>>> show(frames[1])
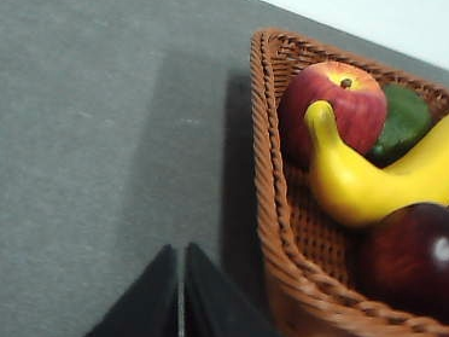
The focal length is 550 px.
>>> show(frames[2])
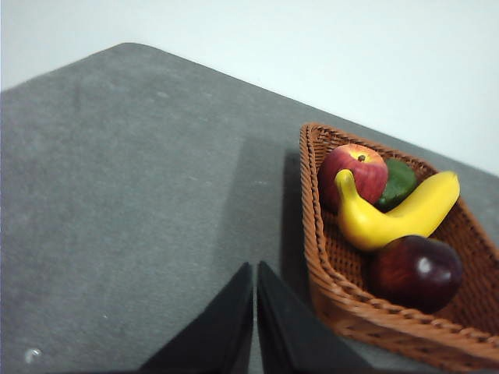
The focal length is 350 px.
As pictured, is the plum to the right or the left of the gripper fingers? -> right
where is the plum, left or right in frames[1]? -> right
